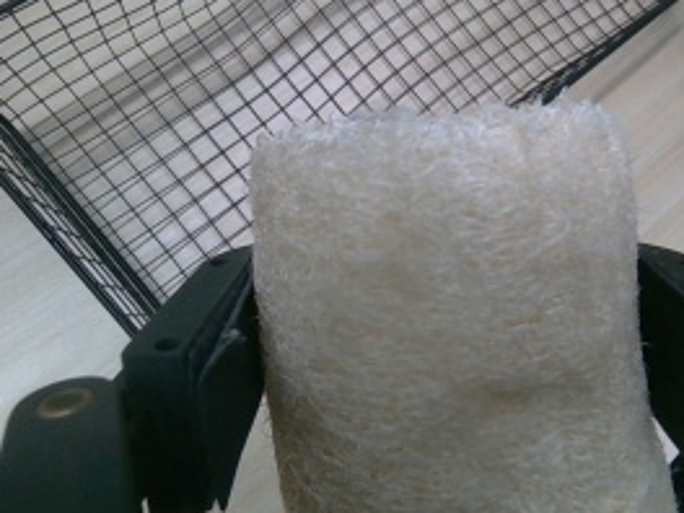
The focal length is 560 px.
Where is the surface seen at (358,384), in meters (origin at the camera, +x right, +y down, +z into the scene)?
(0.002, 0.017, 0.076)

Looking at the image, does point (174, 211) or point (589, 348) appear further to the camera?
point (174, 211)

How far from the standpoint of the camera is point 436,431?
74 mm

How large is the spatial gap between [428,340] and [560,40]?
315 mm

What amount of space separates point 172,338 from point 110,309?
0.447ft

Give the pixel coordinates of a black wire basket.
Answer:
(169, 102)

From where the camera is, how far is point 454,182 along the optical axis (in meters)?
0.067

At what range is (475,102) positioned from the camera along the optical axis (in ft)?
1.020

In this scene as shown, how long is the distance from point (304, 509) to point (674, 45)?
381 mm

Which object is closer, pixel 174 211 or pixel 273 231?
pixel 273 231

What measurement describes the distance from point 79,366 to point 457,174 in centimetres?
24.3

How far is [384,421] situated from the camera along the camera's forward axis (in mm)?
75

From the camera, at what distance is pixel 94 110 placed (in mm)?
278

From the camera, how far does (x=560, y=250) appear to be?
0.070 meters

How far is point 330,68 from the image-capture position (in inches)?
11.83

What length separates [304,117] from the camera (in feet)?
0.968

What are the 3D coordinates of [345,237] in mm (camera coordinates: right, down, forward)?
(1, -3, 73)

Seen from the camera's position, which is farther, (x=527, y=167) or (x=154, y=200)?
(x=154, y=200)
